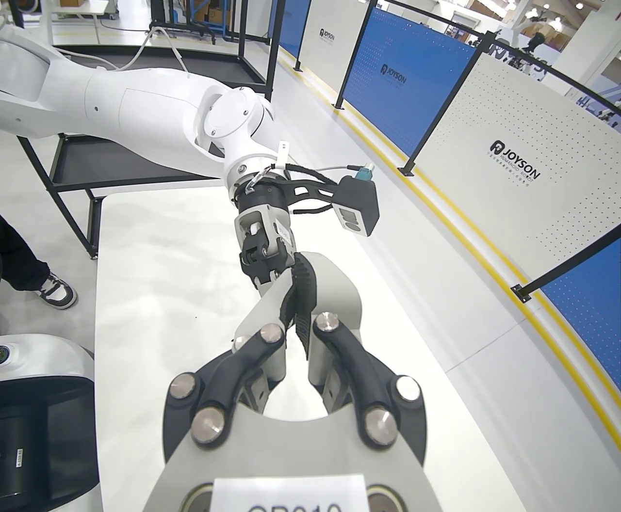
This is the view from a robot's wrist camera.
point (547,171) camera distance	1.2 meters
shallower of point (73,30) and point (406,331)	Point (406,331)
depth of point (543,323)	1.4 meters
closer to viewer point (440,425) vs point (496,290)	Point (440,425)
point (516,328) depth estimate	1.3 meters
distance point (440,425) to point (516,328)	1.4 meters
